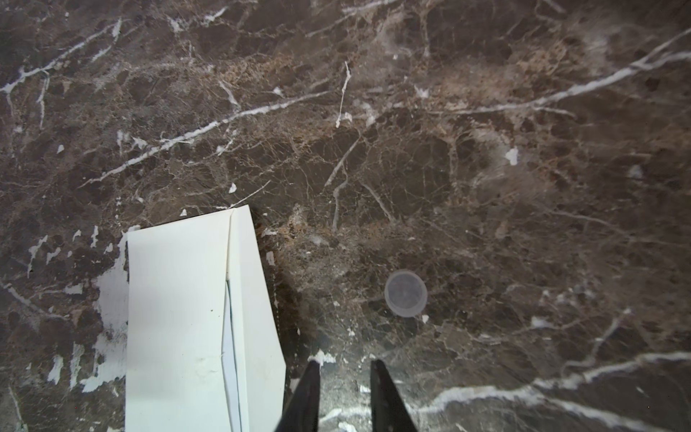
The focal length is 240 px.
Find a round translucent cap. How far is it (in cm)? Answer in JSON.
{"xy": [406, 292], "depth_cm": 16.6}
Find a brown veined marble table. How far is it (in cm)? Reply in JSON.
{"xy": [448, 112], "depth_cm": 17.9}
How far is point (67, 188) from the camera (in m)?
0.256
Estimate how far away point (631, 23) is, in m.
0.161
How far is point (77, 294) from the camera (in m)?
0.231
